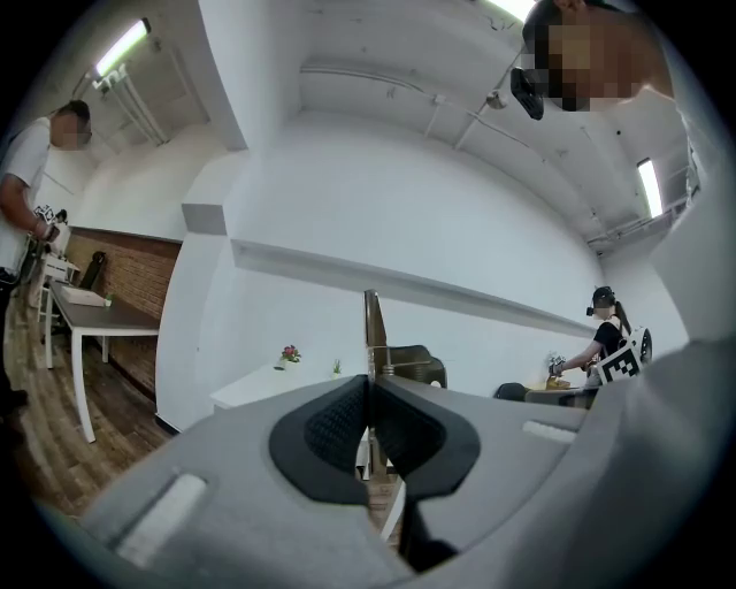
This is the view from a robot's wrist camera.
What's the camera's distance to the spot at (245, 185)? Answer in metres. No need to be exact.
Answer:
approximately 0.95 metres
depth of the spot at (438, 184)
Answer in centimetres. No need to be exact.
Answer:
approximately 131 centimetres
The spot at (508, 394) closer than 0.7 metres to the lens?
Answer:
no
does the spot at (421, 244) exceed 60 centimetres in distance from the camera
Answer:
yes
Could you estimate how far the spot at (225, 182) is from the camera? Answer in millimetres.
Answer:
approximately 836 millimetres
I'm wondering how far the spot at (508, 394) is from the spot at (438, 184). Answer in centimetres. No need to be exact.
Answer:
approximately 192 centimetres
